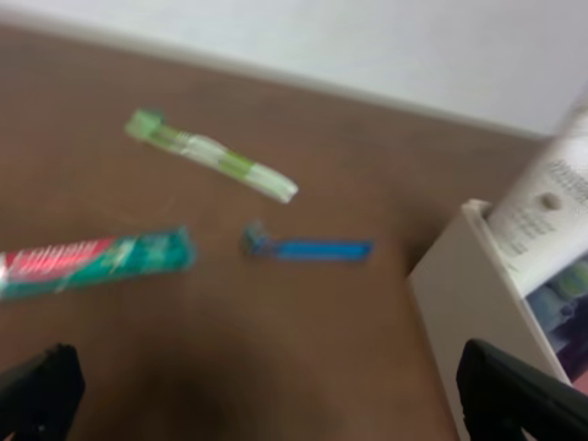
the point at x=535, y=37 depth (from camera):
57.9 cm
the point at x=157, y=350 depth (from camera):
24.3 cm
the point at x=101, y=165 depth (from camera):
34.7 cm
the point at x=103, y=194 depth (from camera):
32.3 cm
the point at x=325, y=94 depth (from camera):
58.5 cm
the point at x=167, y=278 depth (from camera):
28.4 cm
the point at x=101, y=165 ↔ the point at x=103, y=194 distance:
3.8 cm
